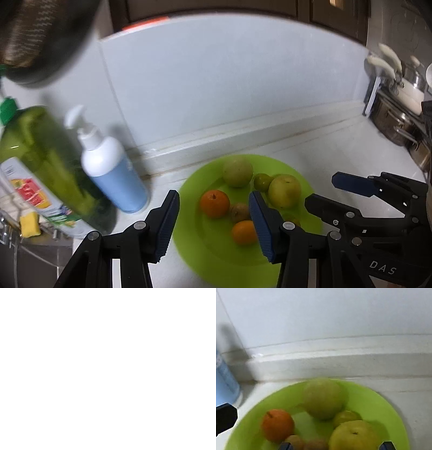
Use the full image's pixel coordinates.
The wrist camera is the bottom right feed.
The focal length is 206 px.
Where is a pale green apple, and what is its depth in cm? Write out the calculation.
Location: (322, 397)
Edges: (323, 420), (326, 378)
Span in the image = sqrt((326 - 323)**2 + (420 - 378)**2) = 42 px
True span ~ 5.1 cm
Distance from the camera = focal length * true span / span in the image = 206 * 5.1 / 42 = 25.0 cm
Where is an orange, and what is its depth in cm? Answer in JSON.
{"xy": [277, 424], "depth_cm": 22.9}
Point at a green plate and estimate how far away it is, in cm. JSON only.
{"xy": [396, 428], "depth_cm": 21.2}
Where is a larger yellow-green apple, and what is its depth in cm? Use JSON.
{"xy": [352, 445], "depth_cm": 17.7}
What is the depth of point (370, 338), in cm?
27.4
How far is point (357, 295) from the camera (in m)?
0.234
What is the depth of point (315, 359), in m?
0.300
